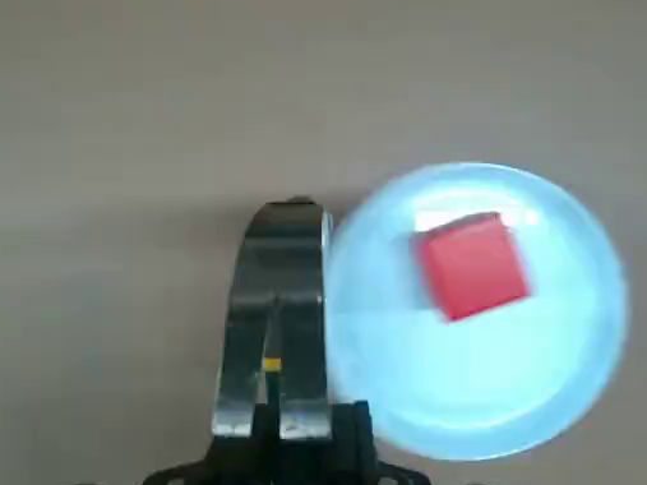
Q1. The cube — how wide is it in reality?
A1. 0.053 m.

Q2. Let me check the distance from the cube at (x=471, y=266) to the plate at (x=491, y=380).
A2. 0.092 m.

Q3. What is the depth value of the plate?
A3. 0.315 m.

